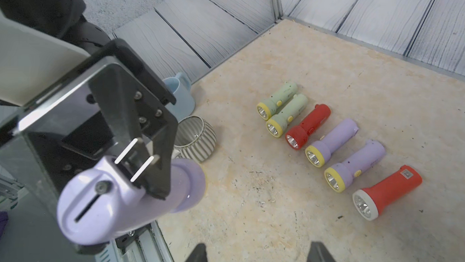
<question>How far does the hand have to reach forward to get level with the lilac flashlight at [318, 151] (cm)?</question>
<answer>30.4cm.</answer>
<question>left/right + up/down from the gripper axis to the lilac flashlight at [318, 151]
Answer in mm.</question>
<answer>110mm right; 160mm down.</answer>
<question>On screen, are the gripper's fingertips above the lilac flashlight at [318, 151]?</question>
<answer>No.</answer>
